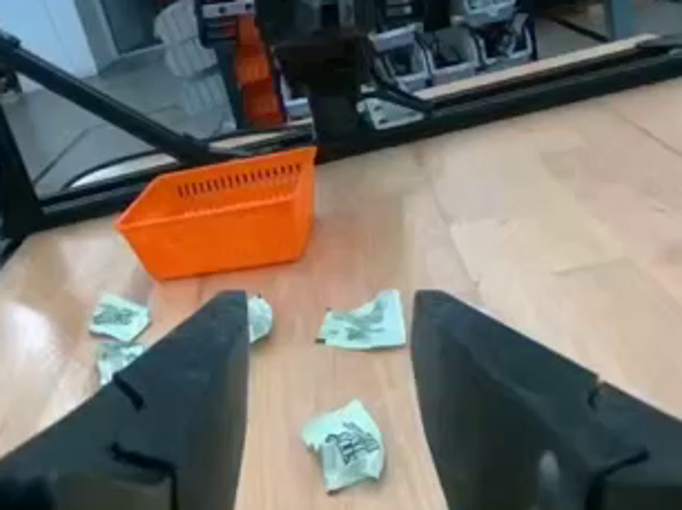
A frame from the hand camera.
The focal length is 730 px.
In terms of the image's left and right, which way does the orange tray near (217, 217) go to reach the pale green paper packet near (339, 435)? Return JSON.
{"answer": "right"}
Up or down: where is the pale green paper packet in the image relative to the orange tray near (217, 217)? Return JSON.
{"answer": "down"}
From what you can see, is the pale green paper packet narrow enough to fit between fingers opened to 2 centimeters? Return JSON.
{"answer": false}
